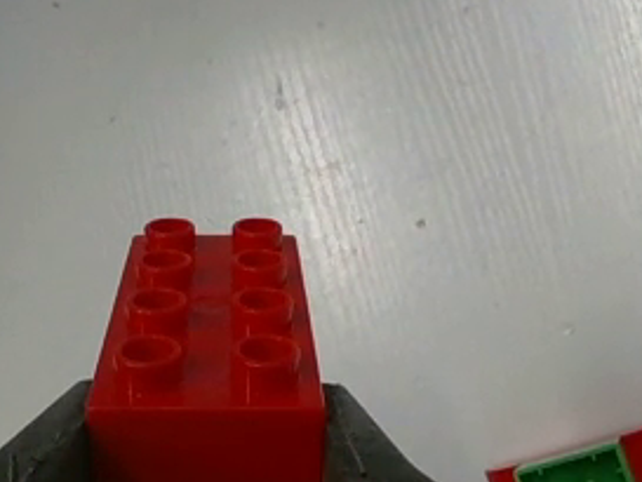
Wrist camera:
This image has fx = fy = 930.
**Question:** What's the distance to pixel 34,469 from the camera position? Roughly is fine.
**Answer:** approx. 10 cm

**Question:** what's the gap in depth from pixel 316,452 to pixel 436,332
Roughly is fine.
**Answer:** approx. 22 cm

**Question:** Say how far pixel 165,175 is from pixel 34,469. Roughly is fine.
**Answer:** approx. 29 cm

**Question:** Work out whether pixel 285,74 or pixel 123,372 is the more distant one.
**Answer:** pixel 285,74

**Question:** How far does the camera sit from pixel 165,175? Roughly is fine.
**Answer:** approx. 38 cm

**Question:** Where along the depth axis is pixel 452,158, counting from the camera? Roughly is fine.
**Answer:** approx. 34 cm

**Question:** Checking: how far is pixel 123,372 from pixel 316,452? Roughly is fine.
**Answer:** approx. 3 cm

